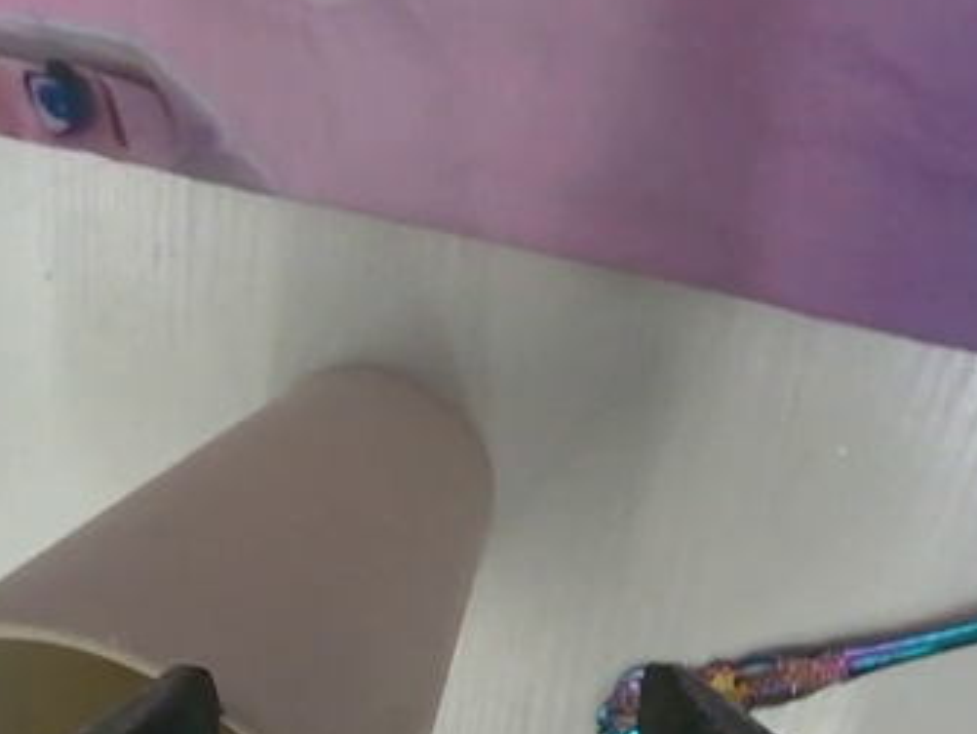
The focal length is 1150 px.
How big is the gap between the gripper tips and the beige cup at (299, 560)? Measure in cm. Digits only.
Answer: 4.7
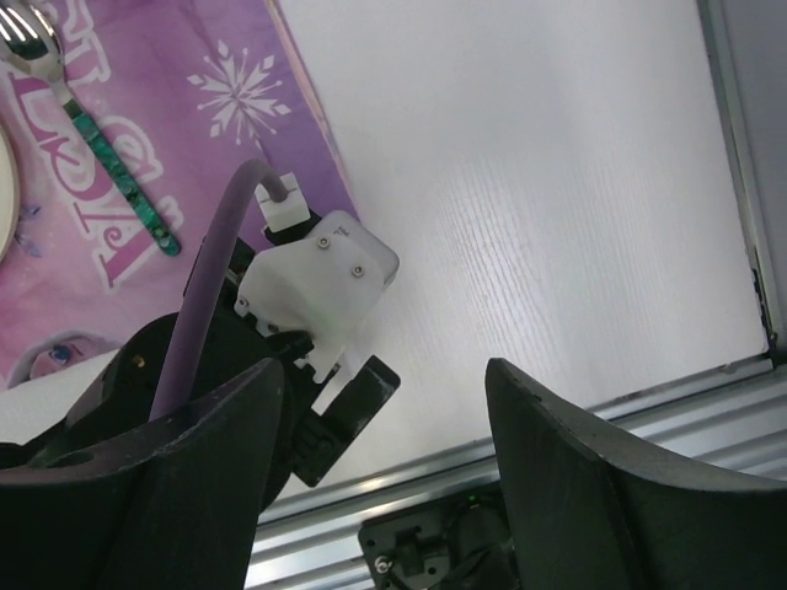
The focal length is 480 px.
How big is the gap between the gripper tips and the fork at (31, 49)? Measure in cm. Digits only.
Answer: 36.1
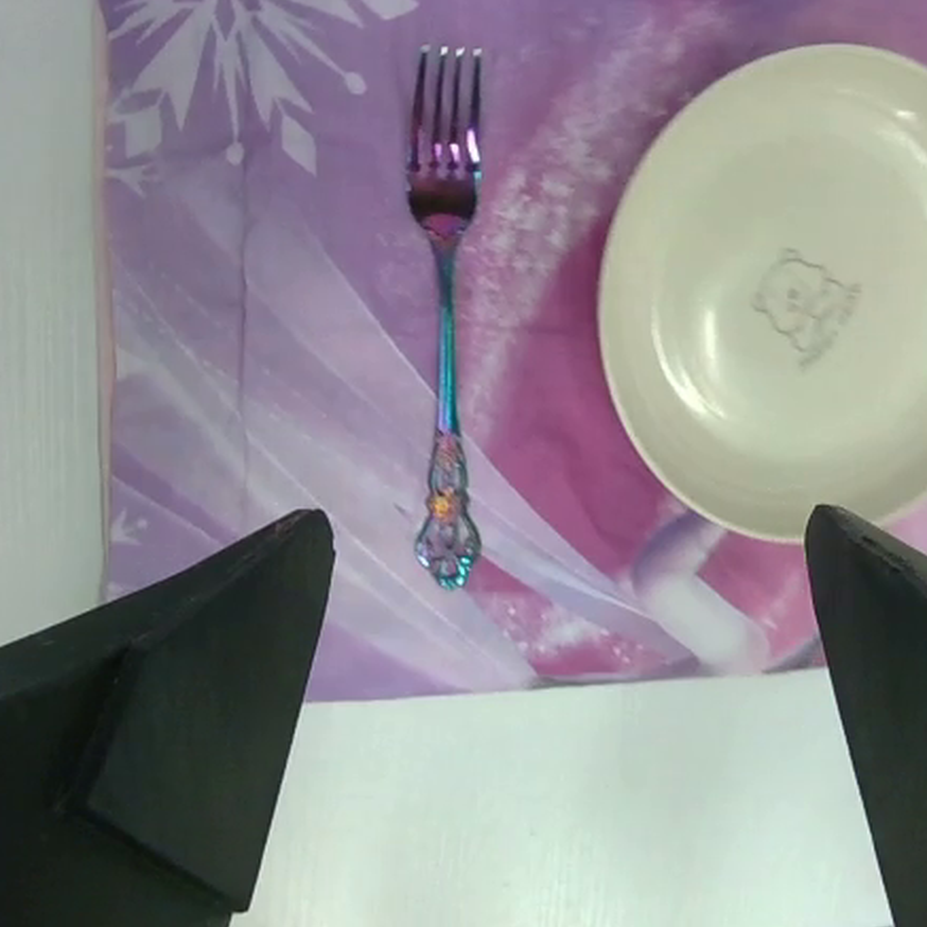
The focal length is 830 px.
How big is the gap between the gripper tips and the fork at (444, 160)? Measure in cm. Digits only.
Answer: 19.8
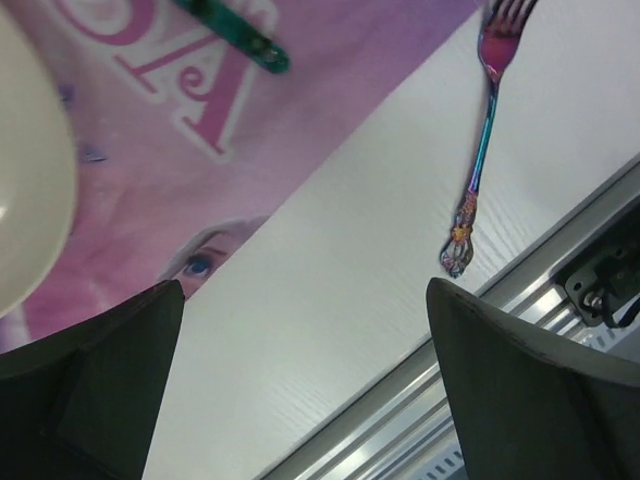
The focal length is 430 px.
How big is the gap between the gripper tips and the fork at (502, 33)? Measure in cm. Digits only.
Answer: 20.0
